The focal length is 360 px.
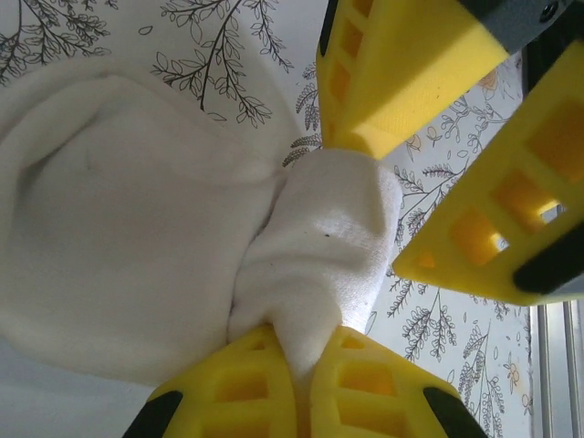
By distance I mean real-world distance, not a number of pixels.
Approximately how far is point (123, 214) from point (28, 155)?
0.084 ft

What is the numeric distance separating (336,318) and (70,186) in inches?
2.90

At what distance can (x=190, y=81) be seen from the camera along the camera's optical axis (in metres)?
0.123

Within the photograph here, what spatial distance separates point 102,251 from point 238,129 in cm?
6.4

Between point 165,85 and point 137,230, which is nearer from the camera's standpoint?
point 137,230

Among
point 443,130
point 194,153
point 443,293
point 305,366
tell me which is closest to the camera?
point 305,366

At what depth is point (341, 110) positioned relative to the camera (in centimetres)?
10.3

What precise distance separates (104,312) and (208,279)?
0.081 feet

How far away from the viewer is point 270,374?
0.069m

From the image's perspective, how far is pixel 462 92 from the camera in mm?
110

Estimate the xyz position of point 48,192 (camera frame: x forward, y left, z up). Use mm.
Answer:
(87, 61, 7)

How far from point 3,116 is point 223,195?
0.058 meters

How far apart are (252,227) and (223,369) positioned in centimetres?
4.4

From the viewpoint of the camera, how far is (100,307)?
8.0 cm

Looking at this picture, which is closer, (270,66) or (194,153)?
(194,153)

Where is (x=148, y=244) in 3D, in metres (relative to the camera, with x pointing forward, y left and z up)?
(0.091, 0.038, -0.006)

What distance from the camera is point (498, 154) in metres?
0.061

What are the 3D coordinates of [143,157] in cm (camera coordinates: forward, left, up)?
(10.0, 4.3, 1.8)

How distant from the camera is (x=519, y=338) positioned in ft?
0.617

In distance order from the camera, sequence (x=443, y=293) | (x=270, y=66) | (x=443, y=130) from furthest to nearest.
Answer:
(x=443, y=130) > (x=443, y=293) > (x=270, y=66)

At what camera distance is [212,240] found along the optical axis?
3.82 inches

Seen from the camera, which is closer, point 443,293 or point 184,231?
point 184,231

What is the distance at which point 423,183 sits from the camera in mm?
176
